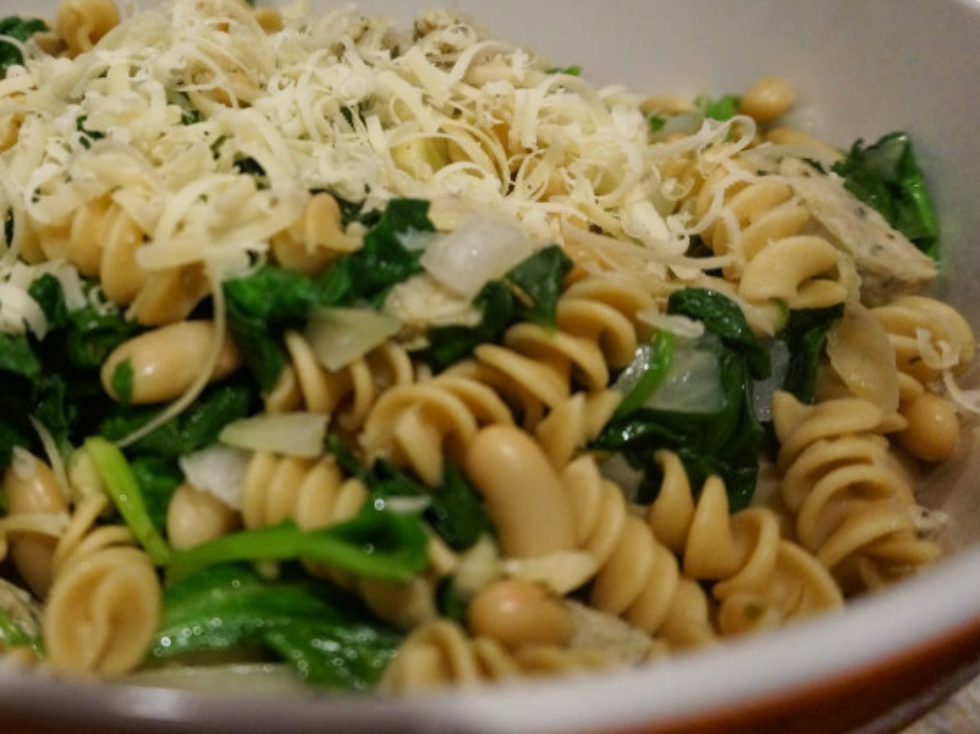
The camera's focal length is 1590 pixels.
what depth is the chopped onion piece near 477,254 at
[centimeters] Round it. 23 cm
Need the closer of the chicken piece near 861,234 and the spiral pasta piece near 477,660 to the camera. The spiral pasta piece
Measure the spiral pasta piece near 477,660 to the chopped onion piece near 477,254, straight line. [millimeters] 60 mm
